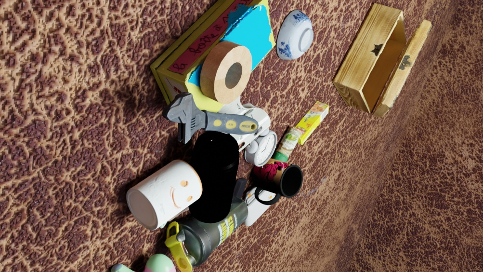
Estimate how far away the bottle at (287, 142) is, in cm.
117.7
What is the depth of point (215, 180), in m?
0.777
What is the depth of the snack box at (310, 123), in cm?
124.6
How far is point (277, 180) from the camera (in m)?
1.051
